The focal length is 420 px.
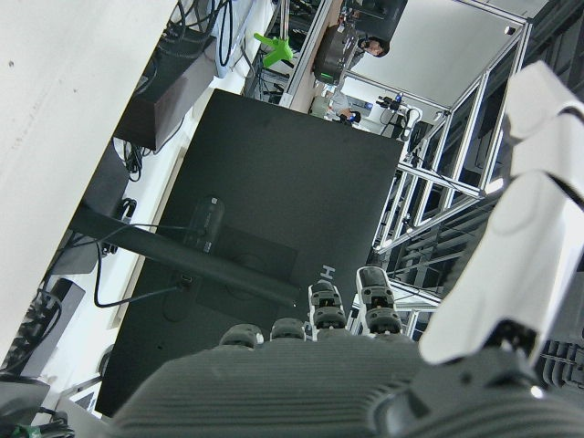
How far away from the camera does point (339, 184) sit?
624 mm

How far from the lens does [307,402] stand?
8.5 centimetres

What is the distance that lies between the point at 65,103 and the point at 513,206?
38.9cm

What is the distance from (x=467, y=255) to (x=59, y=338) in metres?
0.725

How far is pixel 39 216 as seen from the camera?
38.9 cm

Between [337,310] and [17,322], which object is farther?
[17,322]

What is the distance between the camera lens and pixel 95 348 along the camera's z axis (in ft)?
2.942

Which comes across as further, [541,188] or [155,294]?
[155,294]

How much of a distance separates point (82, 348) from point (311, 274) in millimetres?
520

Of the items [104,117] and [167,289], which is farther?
[167,289]

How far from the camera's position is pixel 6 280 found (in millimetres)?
377

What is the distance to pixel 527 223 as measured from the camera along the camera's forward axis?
3.10 inches

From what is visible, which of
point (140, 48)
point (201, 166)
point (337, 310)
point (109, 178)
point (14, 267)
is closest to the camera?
point (337, 310)

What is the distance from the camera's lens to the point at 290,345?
0.338 feet

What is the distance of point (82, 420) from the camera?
0.730 metres

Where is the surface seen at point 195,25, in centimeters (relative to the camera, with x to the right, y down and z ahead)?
(-15.9, -32.3, 69.1)

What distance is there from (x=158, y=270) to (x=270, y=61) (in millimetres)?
778

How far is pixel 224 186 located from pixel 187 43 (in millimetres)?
220

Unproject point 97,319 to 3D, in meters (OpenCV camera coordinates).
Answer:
(-0.398, 0.198, 0.858)

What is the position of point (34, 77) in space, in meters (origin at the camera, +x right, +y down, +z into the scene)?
(-0.199, -0.112, 0.324)

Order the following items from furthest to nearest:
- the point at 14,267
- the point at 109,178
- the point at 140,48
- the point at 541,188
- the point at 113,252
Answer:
the point at 113,252
the point at 109,178
the point at 140,48
the point at 14,267
the point at 541,188

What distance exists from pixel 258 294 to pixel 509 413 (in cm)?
48.3

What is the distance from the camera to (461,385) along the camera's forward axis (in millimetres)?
75
